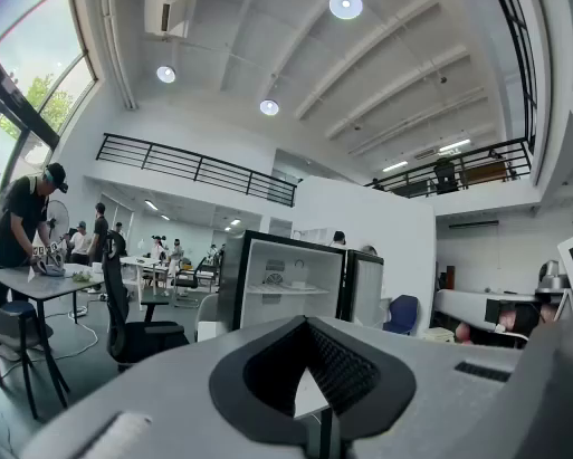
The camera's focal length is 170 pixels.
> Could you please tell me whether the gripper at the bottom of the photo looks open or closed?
It's hard to tell
> Estimate how far from the lens the black metal railing at x=199, y=165 is. Use m. Answer in a sentence.
Relative to the camera, the black metal railing at x=199, y=165 sits at a depth of 4.05 m.
> From where this photo was taken, how far away is the surface at x=175, y=212, in m? Answer in a sentence.
The surface at x=175, y=212 lies at roughly 4.63 m from the camera.
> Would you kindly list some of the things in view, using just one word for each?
People, tables, chairs, lights, windows, fan
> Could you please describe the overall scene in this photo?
This is a wide-angle view of a bright, high-ceilinged indoor workspace with white walls and an upper level. Several people are standing or working around tables on the left and in the background. A pale surface and dark gripper parts fill the foreground.
